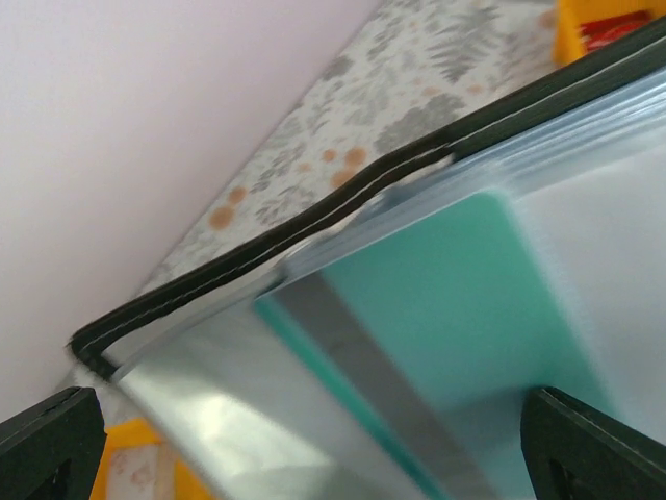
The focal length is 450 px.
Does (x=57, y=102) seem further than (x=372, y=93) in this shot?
No

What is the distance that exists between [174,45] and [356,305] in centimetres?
50.9

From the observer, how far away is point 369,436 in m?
0.112

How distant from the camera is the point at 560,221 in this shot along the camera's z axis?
82 millimetres

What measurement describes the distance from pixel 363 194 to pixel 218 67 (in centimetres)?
54.4

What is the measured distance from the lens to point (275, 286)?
91 mm

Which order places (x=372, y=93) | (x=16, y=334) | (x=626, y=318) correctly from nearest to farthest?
(x=626, y=318) < (x=16, y=334) < (x=372, y=93)

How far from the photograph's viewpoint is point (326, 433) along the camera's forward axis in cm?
11.3

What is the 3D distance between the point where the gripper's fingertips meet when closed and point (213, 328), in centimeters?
2.8

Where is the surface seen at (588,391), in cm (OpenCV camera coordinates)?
(5.5, 3.0, 10.0)

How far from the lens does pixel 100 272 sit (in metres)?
0.552

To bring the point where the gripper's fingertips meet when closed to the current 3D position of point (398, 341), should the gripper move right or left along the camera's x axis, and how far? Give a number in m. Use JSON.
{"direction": "right", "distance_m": 0.018}

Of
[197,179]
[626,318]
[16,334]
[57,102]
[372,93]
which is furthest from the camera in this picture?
[372,93]

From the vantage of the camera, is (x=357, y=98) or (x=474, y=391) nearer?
(x=474, y=391)

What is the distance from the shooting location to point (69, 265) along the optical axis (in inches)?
20.23

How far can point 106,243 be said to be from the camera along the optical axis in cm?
54.1

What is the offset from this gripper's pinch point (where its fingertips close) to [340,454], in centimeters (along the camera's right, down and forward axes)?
(0.6, 1.9, 2.2)

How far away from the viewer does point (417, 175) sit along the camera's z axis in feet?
0.271

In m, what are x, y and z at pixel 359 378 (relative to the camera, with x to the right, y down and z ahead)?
(0.006, 0.029, 0.103)

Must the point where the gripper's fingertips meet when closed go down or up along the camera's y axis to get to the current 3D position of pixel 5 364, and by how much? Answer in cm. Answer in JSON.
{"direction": "down", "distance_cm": 10.0}

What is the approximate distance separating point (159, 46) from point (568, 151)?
515 mm

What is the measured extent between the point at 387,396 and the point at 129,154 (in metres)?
0.502

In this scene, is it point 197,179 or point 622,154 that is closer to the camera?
point 622,154

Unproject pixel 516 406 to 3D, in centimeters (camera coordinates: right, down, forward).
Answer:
(4.1, 3.5, 10.3)

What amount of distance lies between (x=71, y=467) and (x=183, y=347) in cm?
3.0

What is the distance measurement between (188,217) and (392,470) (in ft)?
1.857

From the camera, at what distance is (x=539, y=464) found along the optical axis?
0.294 feet
